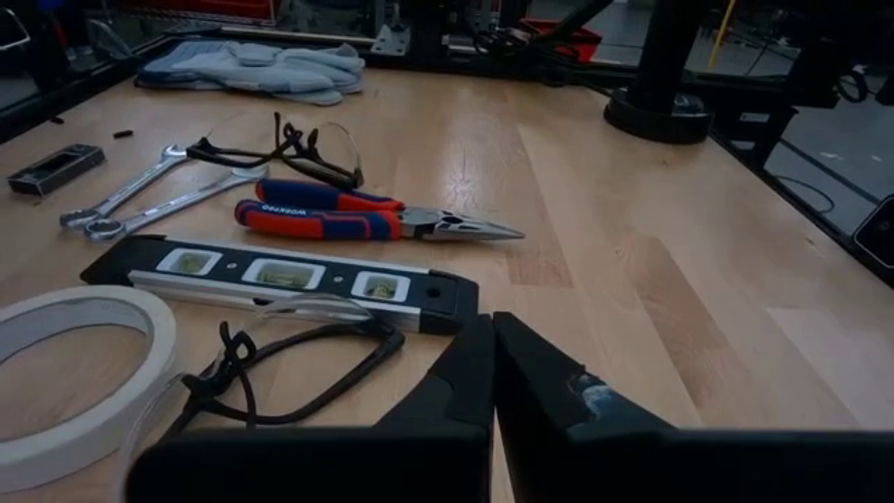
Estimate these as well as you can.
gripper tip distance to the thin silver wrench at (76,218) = 332 mm
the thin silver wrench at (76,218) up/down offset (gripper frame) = down 25 mm
